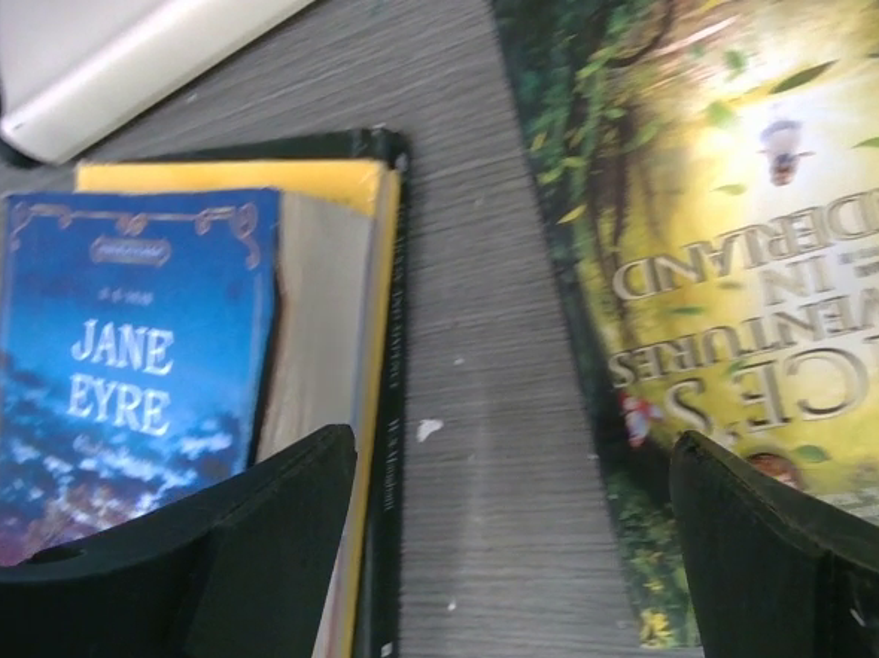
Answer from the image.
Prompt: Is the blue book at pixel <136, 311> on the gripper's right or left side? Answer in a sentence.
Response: With the gripper as reference, the blue book at pixel <136, 311> sits to the left.

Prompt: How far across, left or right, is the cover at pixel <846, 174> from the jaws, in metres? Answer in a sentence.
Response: The left/right displacement of the cover at pixel <846, 174> relative to the tool tip is 0.088m right.

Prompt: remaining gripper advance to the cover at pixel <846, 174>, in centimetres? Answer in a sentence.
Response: To be level with the cover at pixel <846, 174>, the gripper must still advance 6.3cm.

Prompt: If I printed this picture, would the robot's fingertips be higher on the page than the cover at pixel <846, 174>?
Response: No.

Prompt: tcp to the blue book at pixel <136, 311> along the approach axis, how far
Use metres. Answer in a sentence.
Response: Depth-wise, along the approach, the blue book at pixel <136, 311> lies in front of the fingers by 0.062m.

